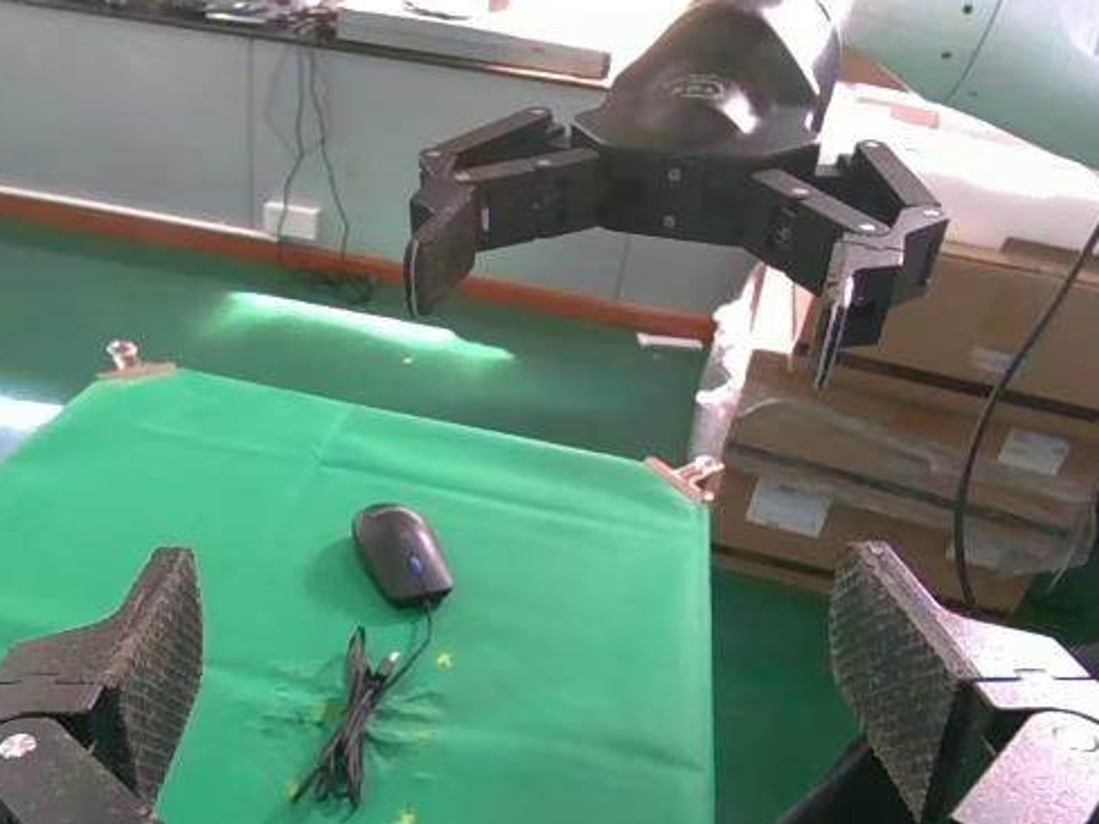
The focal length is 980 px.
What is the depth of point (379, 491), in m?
0.827
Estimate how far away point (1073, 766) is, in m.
0.100
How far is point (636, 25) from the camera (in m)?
2.542
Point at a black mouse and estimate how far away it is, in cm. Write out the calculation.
Pixel: (399, 554)
Endpoints: (367, 569), (438, 541)
Size in the image = sqrt((438 - 367)**2 + (569 - 541)**2) = 76 px
Real size ~ 5.8 cm
Distance = focal length * real size / size in the image = 980 * 5.8 / 76 = 74.8 cm
